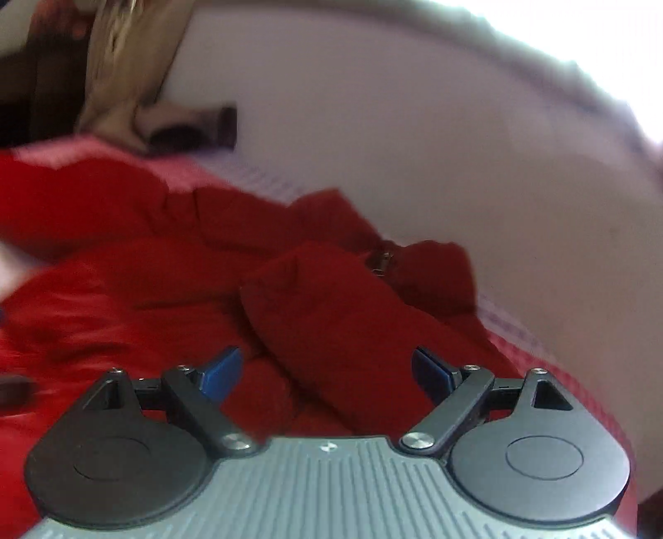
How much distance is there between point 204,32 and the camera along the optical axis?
0.496m

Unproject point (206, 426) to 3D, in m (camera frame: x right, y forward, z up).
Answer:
(-0.030, 0.061, -0.034)

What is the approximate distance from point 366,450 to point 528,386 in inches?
2.19

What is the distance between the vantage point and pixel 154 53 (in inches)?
19.93

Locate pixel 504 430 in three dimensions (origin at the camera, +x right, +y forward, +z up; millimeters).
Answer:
(38, 56, -34)

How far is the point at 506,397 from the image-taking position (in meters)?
0.082

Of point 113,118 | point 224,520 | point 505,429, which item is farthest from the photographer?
point 113,118

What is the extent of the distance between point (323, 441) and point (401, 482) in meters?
0.019

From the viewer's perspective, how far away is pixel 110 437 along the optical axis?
0.047 m

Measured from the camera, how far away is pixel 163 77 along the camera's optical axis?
0.581 meters

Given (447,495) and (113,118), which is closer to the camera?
(447,495)

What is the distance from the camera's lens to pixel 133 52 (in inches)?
18.66

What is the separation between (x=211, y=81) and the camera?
53.3 centimetres

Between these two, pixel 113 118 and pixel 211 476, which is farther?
pixel 113 118

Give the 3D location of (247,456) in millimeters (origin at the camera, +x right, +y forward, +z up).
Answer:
(-18, 53, -35)

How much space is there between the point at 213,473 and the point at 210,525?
0.013m

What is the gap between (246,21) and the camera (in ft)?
1.450

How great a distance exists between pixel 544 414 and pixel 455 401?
0.082 feet

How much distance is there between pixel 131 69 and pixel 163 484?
2.796ft

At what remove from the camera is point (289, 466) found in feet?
0.164

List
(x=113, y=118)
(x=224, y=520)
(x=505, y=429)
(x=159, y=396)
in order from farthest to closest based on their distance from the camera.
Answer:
(x=113, y=118), (x=159, y=396), (x=505, y=429), (x=224, y=520)

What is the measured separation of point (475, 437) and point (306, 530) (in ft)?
0.132
